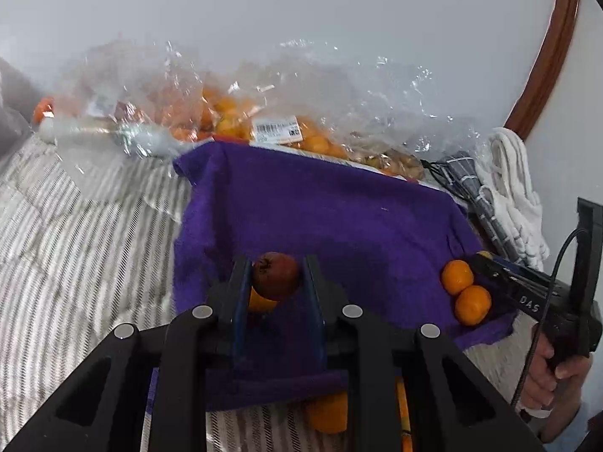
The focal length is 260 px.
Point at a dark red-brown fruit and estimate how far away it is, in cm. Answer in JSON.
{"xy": [276, 273], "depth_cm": 10.8}
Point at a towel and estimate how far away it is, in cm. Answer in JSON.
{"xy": [381, 235], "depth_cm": 25.7}
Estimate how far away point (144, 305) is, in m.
0.142
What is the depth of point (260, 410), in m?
0.114
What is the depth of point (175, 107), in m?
0.236
